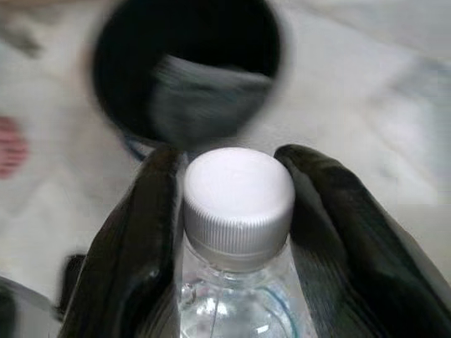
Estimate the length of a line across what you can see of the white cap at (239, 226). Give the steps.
True size: about 3.2 cm
Opposite edges: (239, 148), (239, 271)
Size in pixels = 271 - 148 = 123 px
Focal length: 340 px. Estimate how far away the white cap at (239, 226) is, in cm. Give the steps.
Distance from the camera = focal length * true size / size in pixels = 340 * 3.2 / 123 = 8.8 cm
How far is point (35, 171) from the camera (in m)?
0.81
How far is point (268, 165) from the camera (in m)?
0.09
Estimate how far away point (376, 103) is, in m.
0.74
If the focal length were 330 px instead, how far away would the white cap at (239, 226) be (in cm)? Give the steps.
Distance from the camera = focal length * true size / size in pixels = 330 * 3.2 / 123 = 8.6 cm
